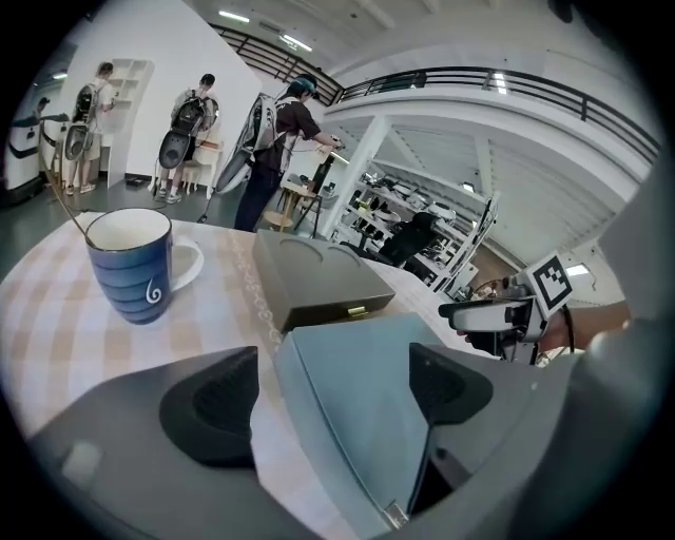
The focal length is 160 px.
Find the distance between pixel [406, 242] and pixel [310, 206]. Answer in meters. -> 1.562
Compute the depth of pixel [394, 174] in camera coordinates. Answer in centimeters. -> 228.8
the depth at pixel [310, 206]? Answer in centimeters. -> 231.4
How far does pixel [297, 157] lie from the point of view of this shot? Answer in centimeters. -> 455.6
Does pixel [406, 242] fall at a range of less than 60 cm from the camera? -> Nope
